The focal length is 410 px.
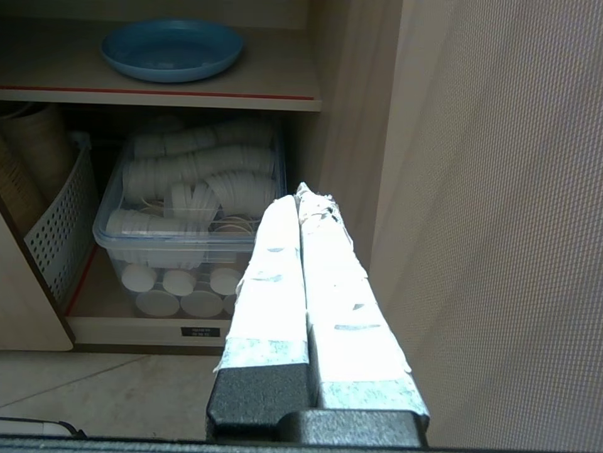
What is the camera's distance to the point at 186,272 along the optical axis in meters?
0.657

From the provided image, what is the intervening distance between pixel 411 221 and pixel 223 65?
1.248 feet

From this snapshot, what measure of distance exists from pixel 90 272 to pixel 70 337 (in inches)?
6.47

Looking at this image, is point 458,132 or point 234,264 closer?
point 458,132

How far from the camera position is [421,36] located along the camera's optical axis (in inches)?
9.58

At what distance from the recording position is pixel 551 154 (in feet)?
0.512

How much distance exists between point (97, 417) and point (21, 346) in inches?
7.40

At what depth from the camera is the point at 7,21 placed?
619mm

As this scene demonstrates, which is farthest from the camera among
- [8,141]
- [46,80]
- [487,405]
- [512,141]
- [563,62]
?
[8,141]

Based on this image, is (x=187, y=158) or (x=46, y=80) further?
(x=187, y=158)

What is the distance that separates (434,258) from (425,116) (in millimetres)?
83

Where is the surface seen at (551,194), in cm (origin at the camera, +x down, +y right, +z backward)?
(-1.2, 9.2, -15.7)

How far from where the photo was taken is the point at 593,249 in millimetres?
142

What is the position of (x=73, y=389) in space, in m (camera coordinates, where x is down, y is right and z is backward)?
(0.298, -0.418, -0.700)

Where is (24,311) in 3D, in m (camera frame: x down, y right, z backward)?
(0.137, -0.447, -0.609)

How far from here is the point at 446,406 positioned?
237 millimetres

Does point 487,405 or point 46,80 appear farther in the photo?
point 46,80

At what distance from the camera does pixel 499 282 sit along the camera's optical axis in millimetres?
188

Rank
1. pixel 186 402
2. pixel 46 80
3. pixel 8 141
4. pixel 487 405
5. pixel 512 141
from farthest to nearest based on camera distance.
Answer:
1. pixel 186 402
2. pixel 8 141
3. pixel 46 80
4. pixel 487 405
5. pixel 512 141

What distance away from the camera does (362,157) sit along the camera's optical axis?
0.348m

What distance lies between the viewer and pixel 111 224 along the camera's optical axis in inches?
23.53

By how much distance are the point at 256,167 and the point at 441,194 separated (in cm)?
55.4
